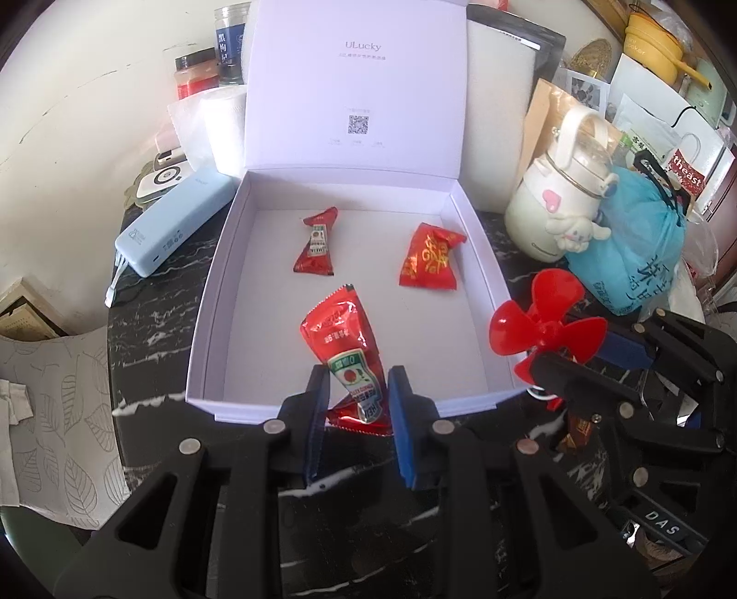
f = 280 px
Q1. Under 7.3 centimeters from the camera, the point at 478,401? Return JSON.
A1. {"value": false}

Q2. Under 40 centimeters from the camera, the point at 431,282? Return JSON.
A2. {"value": true}

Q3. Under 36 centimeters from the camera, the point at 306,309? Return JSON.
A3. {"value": true}

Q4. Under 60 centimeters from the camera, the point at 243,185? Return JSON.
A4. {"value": true}

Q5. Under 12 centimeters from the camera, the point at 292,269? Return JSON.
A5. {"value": false}

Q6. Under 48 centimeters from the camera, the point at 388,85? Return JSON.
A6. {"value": true}

